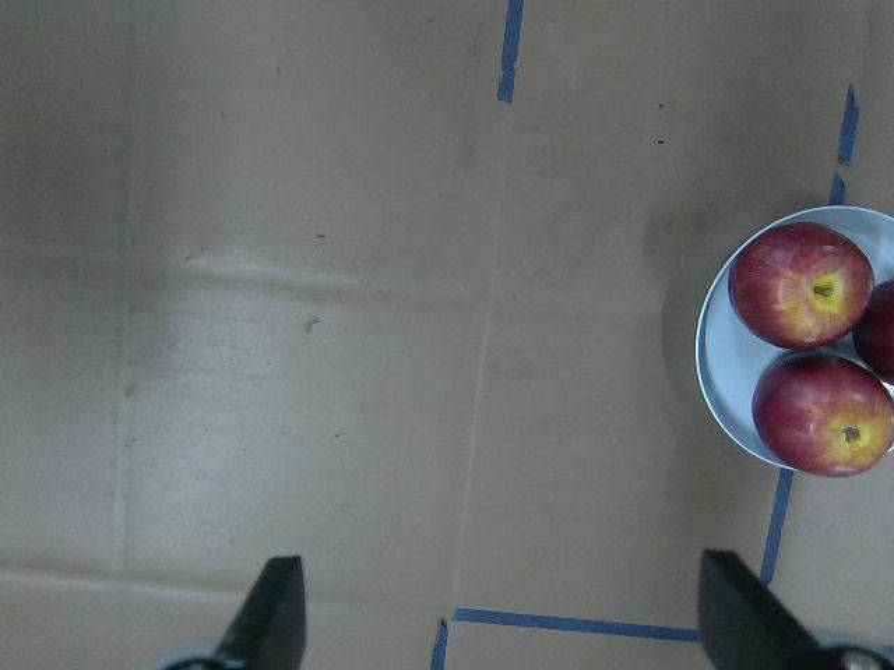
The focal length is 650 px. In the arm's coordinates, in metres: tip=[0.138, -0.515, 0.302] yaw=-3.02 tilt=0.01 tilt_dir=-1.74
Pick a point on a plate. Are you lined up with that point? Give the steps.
Plate: pixel (718, 377)
Where the gripper would land: (467, 383)
Error right in the picture: about 0.179 m
Error up in the picture: about 0.001 m
Picture right, in the arm's axes = (cos(yaw), sin(yaw)) = (cos(-3.02), sin(-3.02)) = (-0.993, -0.121)
Picture up, in the arm's axes = (-sin(yaw), cos(yaw)) = (0.121, -0.993)
Move = error right * picture right + error up * picture up = 0.179 * (-0.993, -0.121) + 0.001 * (0.121, -0.993) = (-0.178, -0.023) m
Target = tip + move = (0.138, -0.515) + (-0.178, -0.023) = (-0.040, -0.538) m
Length of the move = sqrt((-0.178)^2 + (-0.023)^2) = 0.179 m
Lined up (within 0.02 m)? 0.179 >= 0.02, so no
